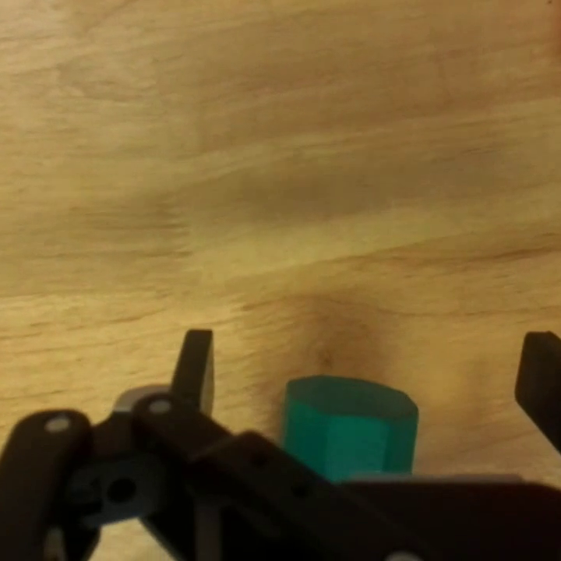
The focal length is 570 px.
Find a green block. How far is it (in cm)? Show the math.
Pixel: (356, 436)
Opposite edges: (281, 423), (416, 437)
Apparent span = sqrt((416 - 281)**2 + (437 - 423)**2) = 136 px
Physical span ~ 3.7 cm
Distance from the camera = focal length * physical span / apparent span = 570 * 3.7 / 136 = 15.5 cm
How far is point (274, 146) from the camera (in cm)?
17.9
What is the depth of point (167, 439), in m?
0.104
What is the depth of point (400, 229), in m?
0.182
